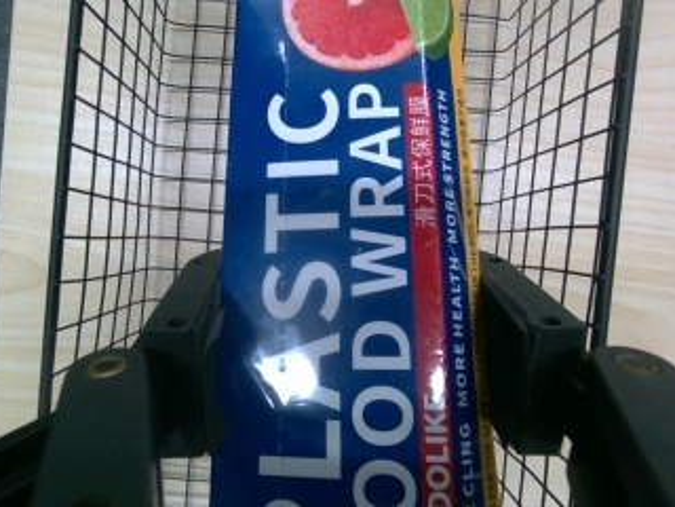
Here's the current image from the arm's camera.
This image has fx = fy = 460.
[INFO] more distant of the point at (x=129, y=336) / the point at (x=532, y=263): the point at (x=532, y=263)
[INFO] the point at (x=532, y=263) to the point at (x=661, y=288) dist: 2.3 inches
[INFO] distance from camera to the point at (x=661, y=288): 8.4 inches
[INFO] Distance (the point at (x=138, y=374), the point at (x=129, y=336)): 4.9 inches
[INFO] the point at (x=138, y=374) z distance from camera: 2.5 inches
